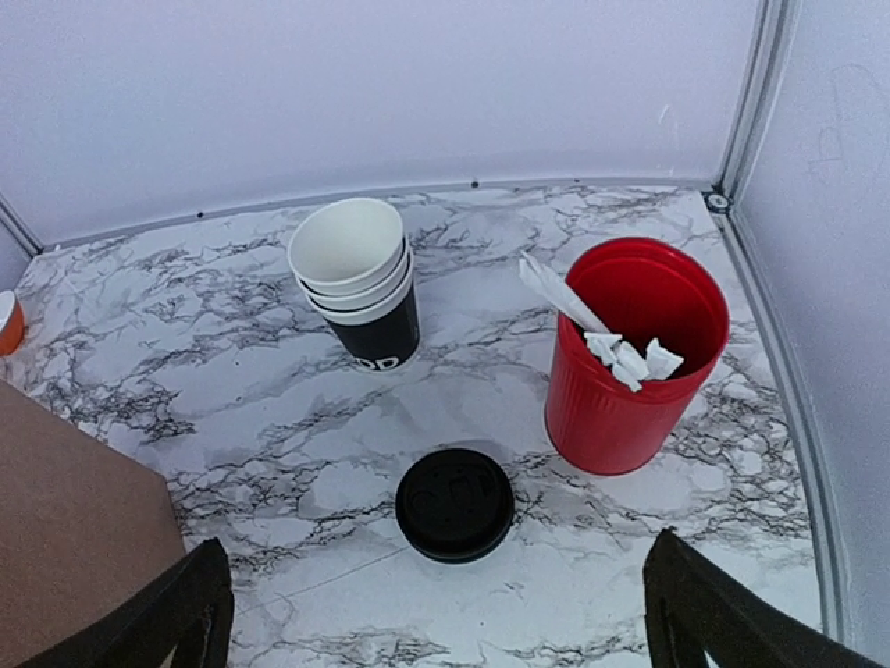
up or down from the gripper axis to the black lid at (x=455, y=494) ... down
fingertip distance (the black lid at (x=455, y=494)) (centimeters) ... 25
